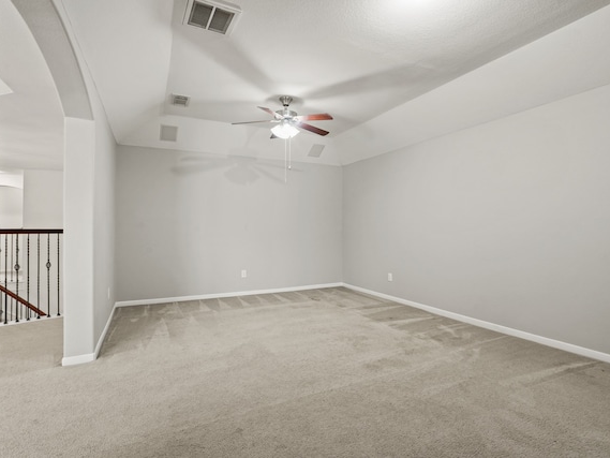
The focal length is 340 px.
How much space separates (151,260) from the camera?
529 centimetres

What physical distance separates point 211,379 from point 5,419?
123 cm

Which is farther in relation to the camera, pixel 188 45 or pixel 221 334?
pixel 221 334

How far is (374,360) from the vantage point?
2994 mm

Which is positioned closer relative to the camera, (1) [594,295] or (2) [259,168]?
(1) [594,295]

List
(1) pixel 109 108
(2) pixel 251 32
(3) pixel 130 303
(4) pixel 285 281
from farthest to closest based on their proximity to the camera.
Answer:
(4) pixel 285 281 → (3) pixel 130 303 → (1) pixel 109 108 → (2) pixel 251 32

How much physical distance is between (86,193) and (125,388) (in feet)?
5.57

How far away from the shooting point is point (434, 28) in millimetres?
2556

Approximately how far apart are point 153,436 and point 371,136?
4622 mm

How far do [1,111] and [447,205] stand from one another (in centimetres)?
578

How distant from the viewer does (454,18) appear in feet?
7.98

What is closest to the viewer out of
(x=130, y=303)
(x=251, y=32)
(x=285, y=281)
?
(x=251, y=32)

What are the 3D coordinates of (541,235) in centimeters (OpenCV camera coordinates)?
(247, 7, 340)

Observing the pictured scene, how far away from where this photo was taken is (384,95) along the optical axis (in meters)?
3.95

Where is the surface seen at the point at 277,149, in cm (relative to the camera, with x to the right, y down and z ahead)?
(-48, -140, 595)

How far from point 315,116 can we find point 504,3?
181 centimetres

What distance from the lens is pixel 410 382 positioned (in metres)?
2.57

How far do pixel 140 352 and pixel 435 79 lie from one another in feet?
13.3

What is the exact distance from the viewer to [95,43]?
8.12 ft

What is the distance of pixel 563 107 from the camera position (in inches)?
127

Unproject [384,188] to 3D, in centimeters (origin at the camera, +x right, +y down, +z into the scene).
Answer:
(134, -68, 558)

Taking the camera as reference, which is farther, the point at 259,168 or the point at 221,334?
the point at 259,168

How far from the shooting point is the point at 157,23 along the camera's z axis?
2476 millimetres
